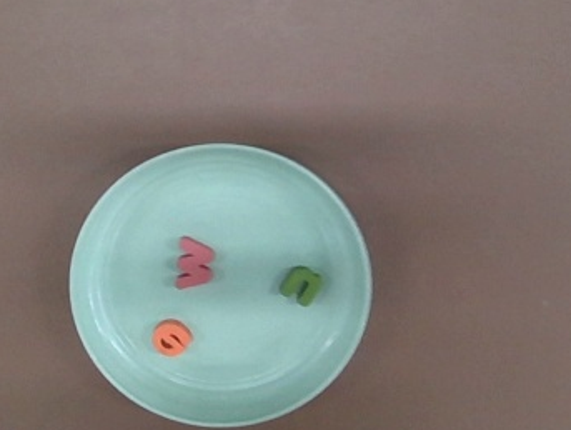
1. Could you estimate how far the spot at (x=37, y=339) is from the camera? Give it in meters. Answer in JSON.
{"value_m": 0.447}
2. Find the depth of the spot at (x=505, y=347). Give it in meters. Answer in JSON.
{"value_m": 0.470}
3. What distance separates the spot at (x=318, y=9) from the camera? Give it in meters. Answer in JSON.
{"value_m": 0.407}
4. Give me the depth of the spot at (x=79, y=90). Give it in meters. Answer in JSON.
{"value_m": 0.409}
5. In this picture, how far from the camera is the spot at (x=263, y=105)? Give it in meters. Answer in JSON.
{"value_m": 0.419}
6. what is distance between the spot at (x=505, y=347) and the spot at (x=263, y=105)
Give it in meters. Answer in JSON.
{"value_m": 0.244}
